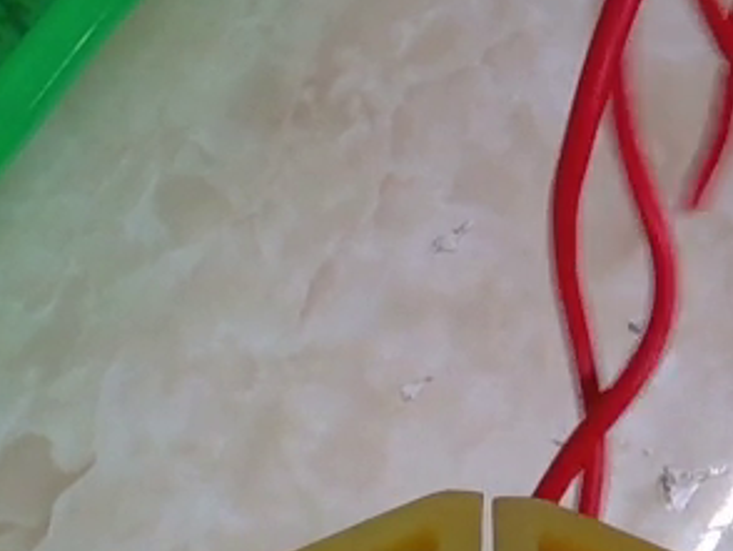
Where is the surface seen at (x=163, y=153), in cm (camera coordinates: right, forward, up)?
(-6.8, 34.3, 4.2)

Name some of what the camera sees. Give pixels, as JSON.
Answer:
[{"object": "red cable", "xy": [612, 155]}]

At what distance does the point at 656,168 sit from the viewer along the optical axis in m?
0.340

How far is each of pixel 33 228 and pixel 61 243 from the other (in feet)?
0.034

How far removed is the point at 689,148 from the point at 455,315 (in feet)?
0.340

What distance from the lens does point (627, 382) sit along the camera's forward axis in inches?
12.98

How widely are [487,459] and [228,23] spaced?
6.89 inches

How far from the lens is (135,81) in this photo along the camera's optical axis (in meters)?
0.345

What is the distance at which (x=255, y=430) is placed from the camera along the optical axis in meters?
0.335

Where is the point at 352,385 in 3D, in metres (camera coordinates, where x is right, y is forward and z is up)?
(-0.004, 0.336, -0.036)

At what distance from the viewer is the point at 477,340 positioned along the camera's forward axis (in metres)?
0.336

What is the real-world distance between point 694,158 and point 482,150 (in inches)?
3.02

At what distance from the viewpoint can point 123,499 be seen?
33.4 cm

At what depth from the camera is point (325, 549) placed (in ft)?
0.269

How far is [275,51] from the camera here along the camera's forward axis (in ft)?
1.133
